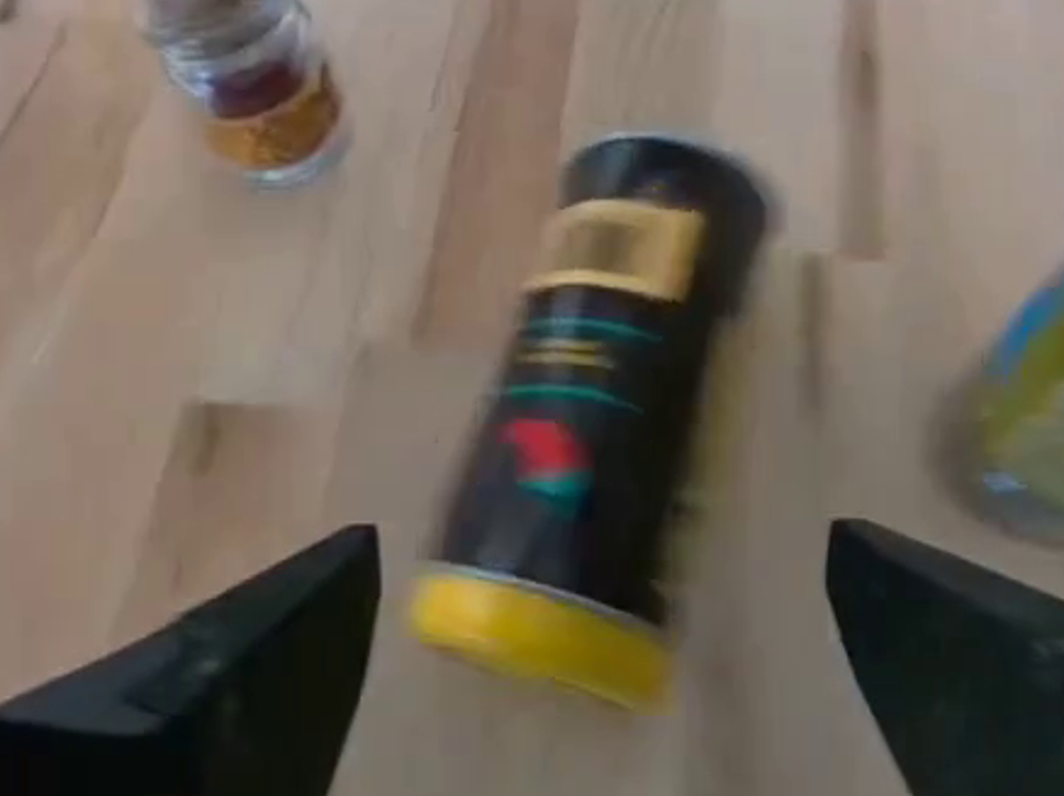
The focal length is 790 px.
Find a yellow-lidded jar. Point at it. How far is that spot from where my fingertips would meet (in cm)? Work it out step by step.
Where the fingertips would meet: pixel (594, 558), depth ≈ 11.0 cm
Yellow-lidded jar: pixel (575, 415), depth ≈ 14.4 cm
Ahead = object depth − fingertip depth = 14.4 − 11.0 = 3.4 cm
Right of the fingertips ≈ 0.0 cm
Down from the fingertips ≈ -2.0 cm
Straight-line distance = √(ahead² + right² + down²) = √(3.4² + 0.0² + (-2.0)²) = 3.9 cm
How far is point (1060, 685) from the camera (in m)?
0.065
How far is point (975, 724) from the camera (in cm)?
7.5
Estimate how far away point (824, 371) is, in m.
0.195
